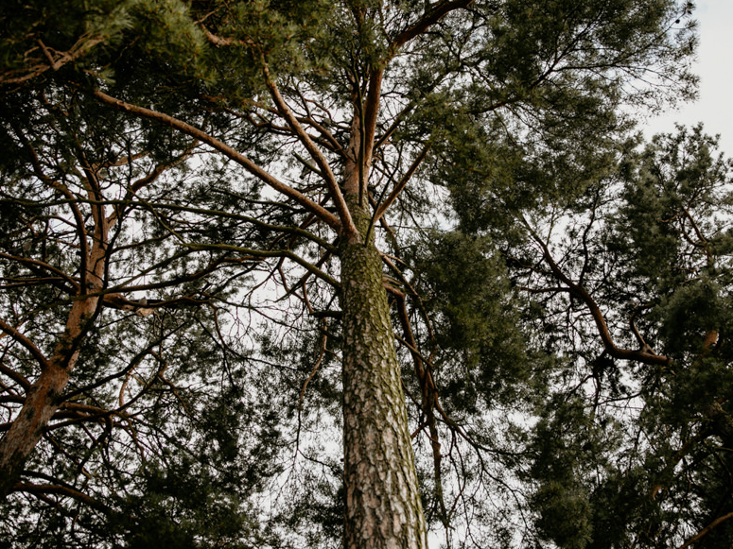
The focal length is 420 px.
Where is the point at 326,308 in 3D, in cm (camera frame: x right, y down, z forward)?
(-51, 43, 537)

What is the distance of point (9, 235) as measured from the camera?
3.82 metres

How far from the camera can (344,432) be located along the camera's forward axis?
7.55ft

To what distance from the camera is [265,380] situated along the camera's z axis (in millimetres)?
4958

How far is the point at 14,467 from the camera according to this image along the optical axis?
315cm

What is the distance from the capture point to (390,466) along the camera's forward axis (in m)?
2.04

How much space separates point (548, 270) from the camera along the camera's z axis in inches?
232

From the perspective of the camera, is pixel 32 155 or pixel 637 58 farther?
pixel 637 58

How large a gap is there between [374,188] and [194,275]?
2920 millimetres

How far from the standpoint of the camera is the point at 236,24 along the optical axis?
91.3 inches

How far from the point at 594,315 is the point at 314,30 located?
4583 mm

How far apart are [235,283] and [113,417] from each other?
1958 millimetres

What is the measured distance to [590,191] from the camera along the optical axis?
5.50 m

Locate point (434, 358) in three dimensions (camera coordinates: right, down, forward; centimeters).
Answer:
(71, 88, 444)

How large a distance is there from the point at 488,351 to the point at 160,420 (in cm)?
355

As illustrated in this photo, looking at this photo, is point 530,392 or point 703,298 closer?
point 703,298

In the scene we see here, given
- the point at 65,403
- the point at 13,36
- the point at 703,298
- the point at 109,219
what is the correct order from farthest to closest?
the point at 109,219
the point at 65,403
the point at 703,298
the point at 13,36

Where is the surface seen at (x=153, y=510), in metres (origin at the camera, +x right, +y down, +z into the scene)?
(-1.41, 1.57, 2.81)

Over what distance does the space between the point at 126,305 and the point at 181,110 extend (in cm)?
203

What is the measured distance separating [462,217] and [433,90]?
1.59 m

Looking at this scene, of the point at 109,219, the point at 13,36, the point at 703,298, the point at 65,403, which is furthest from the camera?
the point at 109,219

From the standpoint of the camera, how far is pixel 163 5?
1856mm

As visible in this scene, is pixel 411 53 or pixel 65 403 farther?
pixel 411 53
